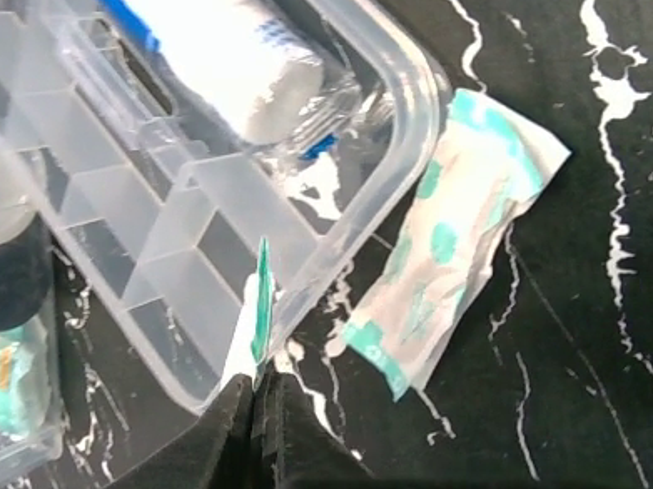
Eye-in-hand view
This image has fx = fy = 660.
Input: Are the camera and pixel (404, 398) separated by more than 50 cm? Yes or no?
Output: No.
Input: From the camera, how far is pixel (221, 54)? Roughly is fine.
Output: About 18 cm.
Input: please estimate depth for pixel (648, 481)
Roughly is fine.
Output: About 16 cm.
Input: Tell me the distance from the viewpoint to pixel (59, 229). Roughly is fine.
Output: About 27 cm.
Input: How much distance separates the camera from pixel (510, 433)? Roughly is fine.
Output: About 19 cm.
